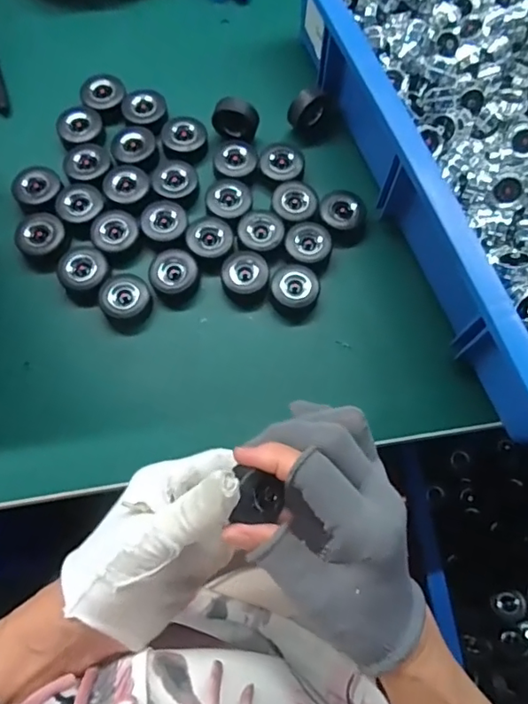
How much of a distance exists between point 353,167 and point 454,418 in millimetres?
235

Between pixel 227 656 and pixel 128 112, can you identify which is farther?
pixel 128 112

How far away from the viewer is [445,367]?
401mm

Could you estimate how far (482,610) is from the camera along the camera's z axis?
586mm

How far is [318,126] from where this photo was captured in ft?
1.520

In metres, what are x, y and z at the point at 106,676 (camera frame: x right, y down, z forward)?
(-0.090, 0.185, 0.306)

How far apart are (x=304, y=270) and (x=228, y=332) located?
7.5 centimetres

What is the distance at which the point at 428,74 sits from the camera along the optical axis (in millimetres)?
401

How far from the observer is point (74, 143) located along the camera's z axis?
441 mm

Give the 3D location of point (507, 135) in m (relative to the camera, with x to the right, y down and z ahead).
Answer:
(0.180, -0.160, 0.396)

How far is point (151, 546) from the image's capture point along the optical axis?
0.282m

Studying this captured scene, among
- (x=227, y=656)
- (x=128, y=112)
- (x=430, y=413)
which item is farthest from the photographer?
(x=128, y=112)

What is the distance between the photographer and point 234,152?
0.440m

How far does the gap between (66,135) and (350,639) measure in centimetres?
42.3

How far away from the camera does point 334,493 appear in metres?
0.282

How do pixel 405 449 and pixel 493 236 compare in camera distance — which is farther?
pixel 405 449

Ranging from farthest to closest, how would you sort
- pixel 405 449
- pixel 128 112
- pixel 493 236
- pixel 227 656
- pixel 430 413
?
pixel 405 449 → pixel 128 112 → pixel 430 413 → pixel 493 236 → pixel 227 656

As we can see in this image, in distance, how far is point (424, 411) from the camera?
0.403m

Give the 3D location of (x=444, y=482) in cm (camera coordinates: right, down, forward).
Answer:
(21.2, 15.4, 63.3)

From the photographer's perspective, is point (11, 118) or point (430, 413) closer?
point (430, 413)

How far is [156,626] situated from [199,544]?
0.171 feet

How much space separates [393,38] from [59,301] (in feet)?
1.074

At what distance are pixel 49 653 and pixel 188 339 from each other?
0.713 ft
